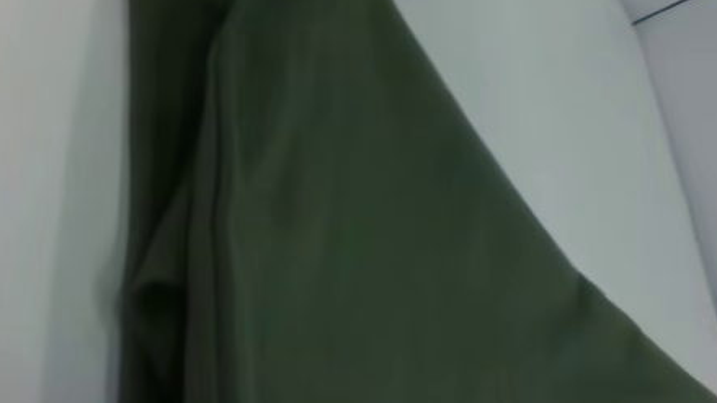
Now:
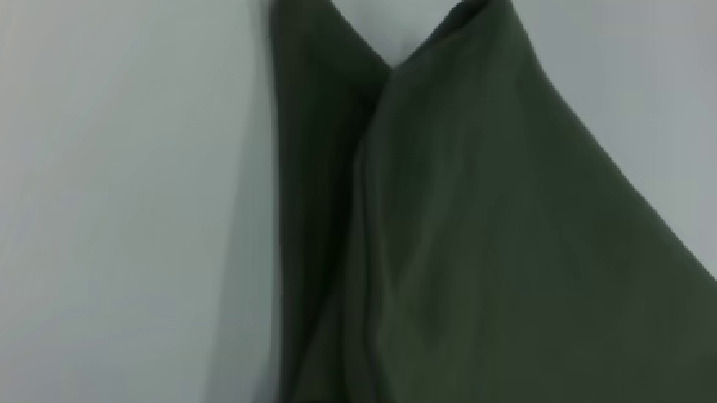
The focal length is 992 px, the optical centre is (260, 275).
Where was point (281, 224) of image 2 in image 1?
[130, 115]
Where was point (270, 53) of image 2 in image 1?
out of view
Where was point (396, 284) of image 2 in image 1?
[246, 176]
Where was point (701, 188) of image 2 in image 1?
[534, 163]
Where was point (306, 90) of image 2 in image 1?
out of view
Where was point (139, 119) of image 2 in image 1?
out of view
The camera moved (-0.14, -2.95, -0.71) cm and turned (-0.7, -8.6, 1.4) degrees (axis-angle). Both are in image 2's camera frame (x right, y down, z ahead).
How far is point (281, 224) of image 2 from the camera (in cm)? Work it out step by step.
Same point in image 1: (130, 115)
Lens distortion: small
Without the rotation = (130, 115) rotated by (0.7, 8.6, -1.4) degrees = (276, 105)
Disparity in y = 105 − 224 = -119 px
Pixels from centre = 105 − 275 = -170 px
Depth = (focal length × move down − pixels from centre × move ahead) ÷ disparity = (992 × (-2.95) − (-170) × (-0.71)) ÷ (-119) = (-2926.4 − 120.7) ÷ (-119) = -3047.1 ÷ (-119) = 25.6 cm
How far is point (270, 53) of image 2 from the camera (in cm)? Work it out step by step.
Same point in image 1: out of view, so can't triangulate
Estimated depth ≈ 28.4 cm
